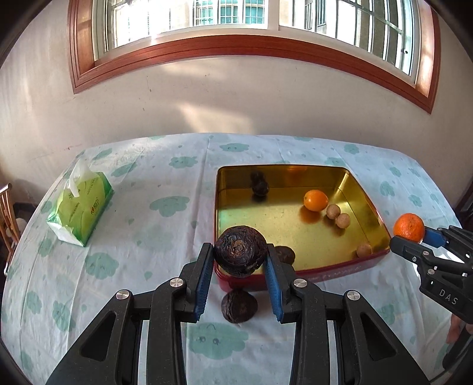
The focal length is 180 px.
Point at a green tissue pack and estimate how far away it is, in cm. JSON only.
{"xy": [87, 191], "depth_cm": 23.6}
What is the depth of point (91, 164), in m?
0.390
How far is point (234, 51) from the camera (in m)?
0.394
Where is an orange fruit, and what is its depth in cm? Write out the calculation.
Location: (316, 201)
Edge pixels: (315, 189), (315, 211)
Apparent size = 211 - 189 = 22 px
Actual size ≈ 3.3 cm
Depth = focal length × actual size / apparent size = 180 × 3.3 / 22 = 27.0 cm
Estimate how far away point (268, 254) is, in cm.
10.9
